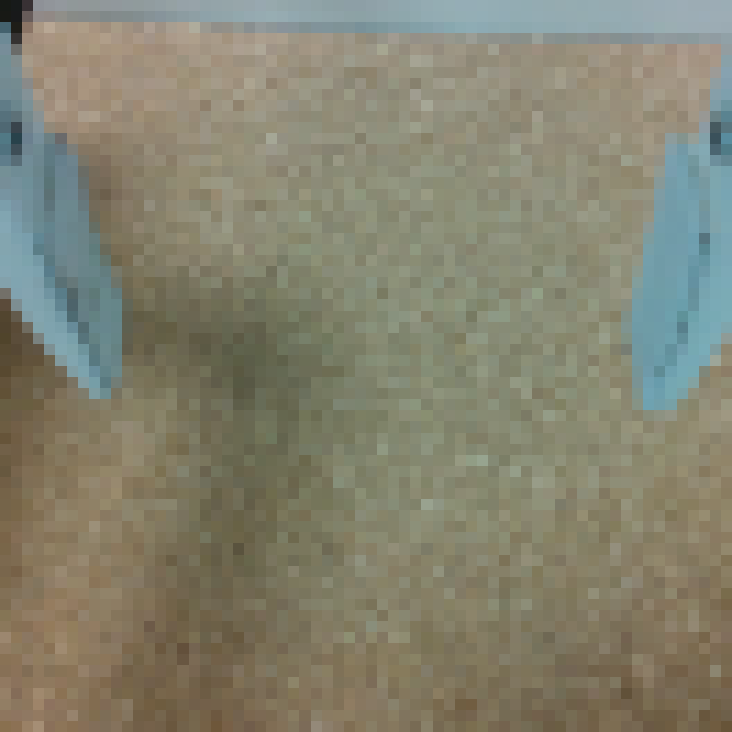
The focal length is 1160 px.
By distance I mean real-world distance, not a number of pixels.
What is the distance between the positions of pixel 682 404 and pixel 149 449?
0.162 metres

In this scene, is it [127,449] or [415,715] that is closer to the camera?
[415,715]

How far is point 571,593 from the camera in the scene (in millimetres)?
318

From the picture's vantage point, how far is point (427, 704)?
12.08 inches

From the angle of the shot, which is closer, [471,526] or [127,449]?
[471,526]

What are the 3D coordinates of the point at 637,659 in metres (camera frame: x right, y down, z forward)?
(0.071, 0.077, 0.306)

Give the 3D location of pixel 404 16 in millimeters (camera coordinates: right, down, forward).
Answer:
(15, -138, 455)

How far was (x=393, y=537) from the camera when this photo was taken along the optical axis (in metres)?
0.334

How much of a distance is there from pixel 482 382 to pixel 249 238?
0.102m

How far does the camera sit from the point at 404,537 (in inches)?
13.13

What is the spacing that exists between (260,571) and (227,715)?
4.0 cm

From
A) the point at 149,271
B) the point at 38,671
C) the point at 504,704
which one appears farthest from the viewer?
the point at 149,271

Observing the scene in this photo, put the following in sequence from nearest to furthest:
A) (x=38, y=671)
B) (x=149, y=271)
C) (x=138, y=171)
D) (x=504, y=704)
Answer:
1. (x=504, y=704)
2. (x=38, y=671)
3. (x=149, y=271)
4. (x=138, y=171)

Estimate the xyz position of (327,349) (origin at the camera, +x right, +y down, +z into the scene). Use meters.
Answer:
(-0.012, -0.005, 0.374)

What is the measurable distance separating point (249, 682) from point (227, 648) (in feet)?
0.038

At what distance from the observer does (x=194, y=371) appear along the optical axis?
37.6 centimetres

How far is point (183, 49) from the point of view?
0.463m

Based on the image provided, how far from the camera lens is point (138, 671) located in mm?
323

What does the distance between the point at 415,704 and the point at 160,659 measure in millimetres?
71

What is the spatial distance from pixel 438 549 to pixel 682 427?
0.081 meters

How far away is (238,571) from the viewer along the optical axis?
0.335m

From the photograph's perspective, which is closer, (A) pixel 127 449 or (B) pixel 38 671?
(B) pixel 38 671

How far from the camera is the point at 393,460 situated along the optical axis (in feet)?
1.143
